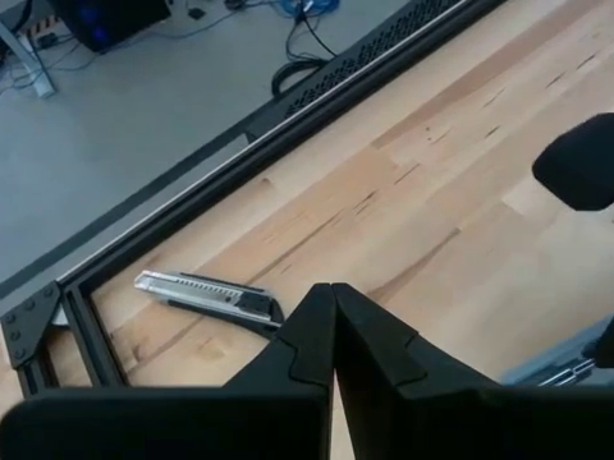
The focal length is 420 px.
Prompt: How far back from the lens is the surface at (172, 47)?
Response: Looks like 2110 millimeters.

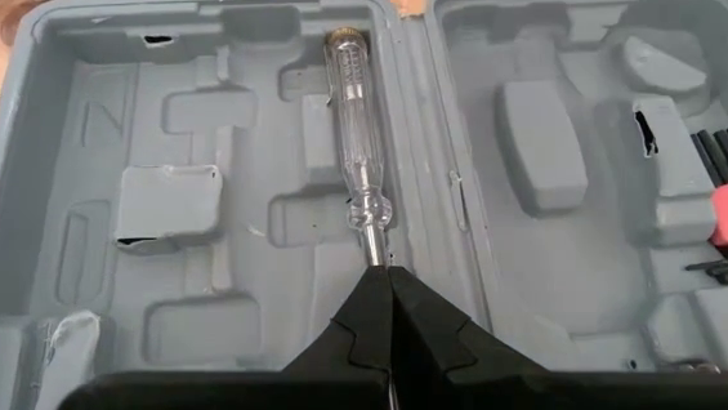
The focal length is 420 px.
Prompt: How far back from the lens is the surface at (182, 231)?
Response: Looks like 123 millimeters.

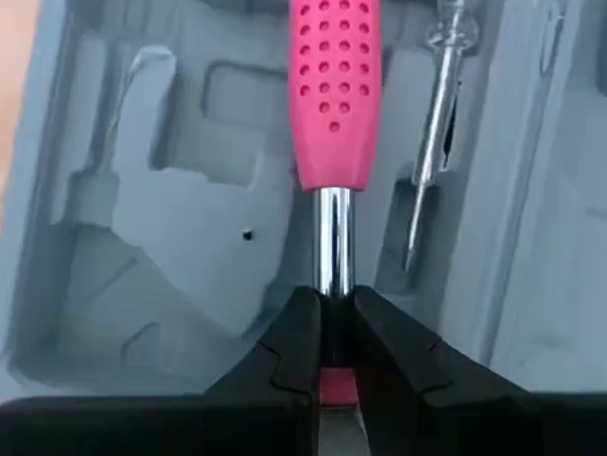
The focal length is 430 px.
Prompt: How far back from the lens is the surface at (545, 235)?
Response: Looks like 127 millimeters.

